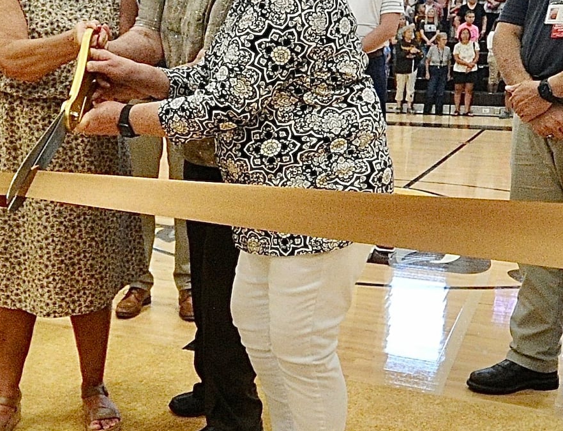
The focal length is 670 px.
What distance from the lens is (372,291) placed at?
2896mm

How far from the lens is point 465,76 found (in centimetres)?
581

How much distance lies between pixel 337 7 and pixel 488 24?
3.19m

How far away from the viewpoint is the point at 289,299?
1.21 meters

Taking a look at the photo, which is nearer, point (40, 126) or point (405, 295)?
point (40, 126)

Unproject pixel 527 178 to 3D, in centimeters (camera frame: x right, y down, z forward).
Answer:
(68, -11, 196)

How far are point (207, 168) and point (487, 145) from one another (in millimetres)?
6225

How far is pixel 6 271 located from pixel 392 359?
1.27m

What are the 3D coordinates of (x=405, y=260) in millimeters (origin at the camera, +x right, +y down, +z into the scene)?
(588, 210, 3337)

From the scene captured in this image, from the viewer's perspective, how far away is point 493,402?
6.63 ft

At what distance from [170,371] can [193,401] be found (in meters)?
0.27

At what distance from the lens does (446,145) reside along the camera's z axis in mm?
6867

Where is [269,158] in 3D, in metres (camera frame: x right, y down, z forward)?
(-0.02, -0.10, 1.17)

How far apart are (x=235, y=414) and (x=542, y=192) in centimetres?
103

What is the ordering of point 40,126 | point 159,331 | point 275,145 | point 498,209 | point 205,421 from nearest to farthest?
point 498,209 → point 275,145 → point 40,126 → point 205,421 → point 159,331

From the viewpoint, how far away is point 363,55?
1.19 m

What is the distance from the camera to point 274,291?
124cm

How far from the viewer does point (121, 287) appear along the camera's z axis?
5.57ft

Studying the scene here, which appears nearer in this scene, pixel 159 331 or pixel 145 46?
pixel 145 46

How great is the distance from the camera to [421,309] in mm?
2721

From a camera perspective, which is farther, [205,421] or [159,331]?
[159,331]

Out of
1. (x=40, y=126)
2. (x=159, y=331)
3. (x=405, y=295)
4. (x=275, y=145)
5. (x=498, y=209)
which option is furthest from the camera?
(x=405, y=295)

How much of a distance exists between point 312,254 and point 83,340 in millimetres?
802
